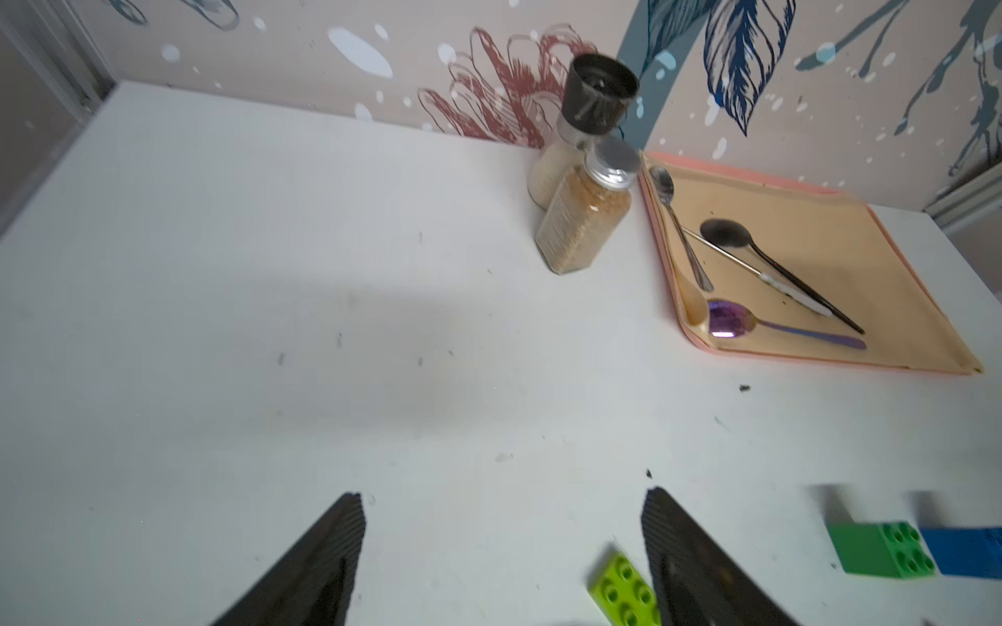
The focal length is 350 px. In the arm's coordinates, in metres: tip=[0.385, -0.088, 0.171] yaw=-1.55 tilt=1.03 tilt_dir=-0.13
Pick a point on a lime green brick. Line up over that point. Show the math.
Lime green brick: at (623, 590)
Going straight down, the gripper lands at: (438, 521)
Error right in the picture ~ 0.120 m
Error up in the picture ~ -0.037 m
Picture right, in the arm's axes = (cos(yaw), sin(yaw)) = (cos(-1.55), sin(-1.55)) = (0.021, -1.000)
Picture up, in the arm's axes = (-sin(yaw), cos(yaw)) = (1.000, 0.021)
Move = error right * picture right + error up * picture up = 0.120 * (0.021, -1.000) + (-0.037) * (1.000, 0.021) = (-0.034, -0.121) m
Target = tip + move = (0.385, -0.088) + (-0.034, -0.121) = (0.351, -0.209) m
Distance to move = sqrt((-0.034)**2 + (-0.121)**2) = 0.126 m
Lined up already (within 0.02 m)? 0.126 >= 0.02, so no
